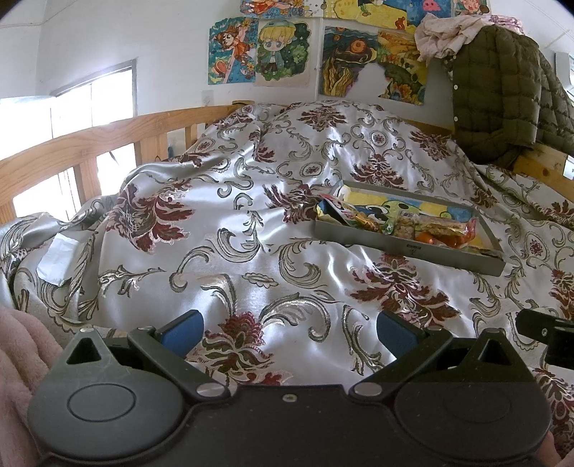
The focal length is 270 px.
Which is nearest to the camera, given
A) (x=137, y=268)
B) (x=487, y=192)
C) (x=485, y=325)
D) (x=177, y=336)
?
(x=177, y=336)

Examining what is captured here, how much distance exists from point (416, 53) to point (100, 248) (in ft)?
4.679

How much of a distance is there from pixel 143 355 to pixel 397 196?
644 mm

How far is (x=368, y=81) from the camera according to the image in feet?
3.464

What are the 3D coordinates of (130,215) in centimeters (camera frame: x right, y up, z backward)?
(-22.0, 4.5, -32.0)

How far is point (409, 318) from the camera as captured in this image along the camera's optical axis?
0.982 feet

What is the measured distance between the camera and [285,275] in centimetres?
34.1

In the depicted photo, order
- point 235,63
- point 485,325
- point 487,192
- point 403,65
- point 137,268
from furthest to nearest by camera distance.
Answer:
point 235,63
point 403,65
point 487,192
point 485,325
point 137,268

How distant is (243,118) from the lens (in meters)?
0.890

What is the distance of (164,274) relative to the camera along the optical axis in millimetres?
230

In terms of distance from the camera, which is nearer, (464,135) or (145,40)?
(464,135)

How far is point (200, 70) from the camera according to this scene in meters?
1.095

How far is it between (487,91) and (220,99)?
1.207m

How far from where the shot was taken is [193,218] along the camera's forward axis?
32.8cm

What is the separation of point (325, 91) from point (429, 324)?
116.4 centimetres

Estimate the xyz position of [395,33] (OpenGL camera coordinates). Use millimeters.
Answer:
(500, 1024, -899)

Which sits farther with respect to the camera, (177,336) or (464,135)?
(464,135)

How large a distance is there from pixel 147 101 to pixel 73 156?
3.981 ft

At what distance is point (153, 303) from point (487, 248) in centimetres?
55.7

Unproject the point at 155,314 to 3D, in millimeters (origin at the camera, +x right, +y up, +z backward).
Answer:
(-116, -57, -206)

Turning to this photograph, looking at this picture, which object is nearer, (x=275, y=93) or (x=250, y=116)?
(x=250, y=116)

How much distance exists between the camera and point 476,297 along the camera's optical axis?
0.338 meters

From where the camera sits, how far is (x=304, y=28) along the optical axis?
95.0 centimetres
